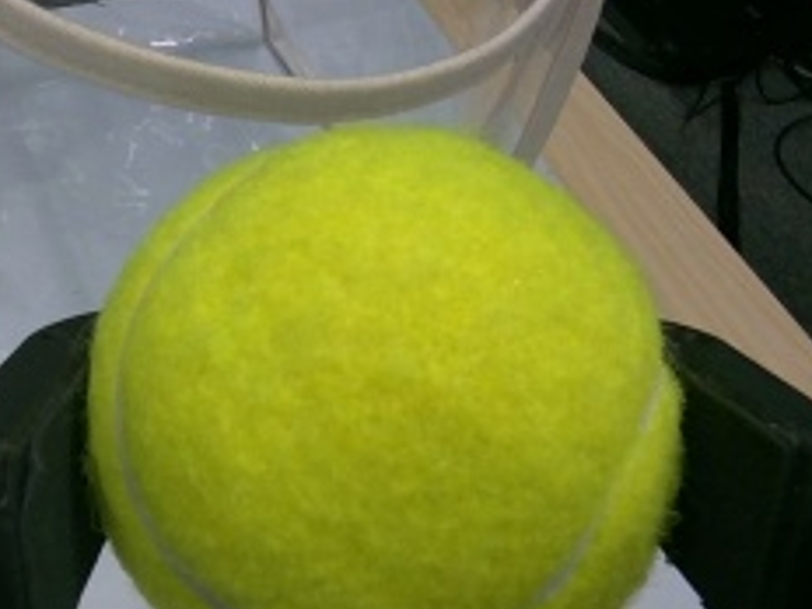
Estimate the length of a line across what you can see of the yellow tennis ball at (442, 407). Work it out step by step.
True span ≈ 6.1 cm
Endpoints: (102, 515), (663, 338)
Apparent span = √((663 − 102)² + (515 − 338)²) = 588 px
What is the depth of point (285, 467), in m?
0.07
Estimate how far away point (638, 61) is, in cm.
154.0
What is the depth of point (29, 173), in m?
0.38
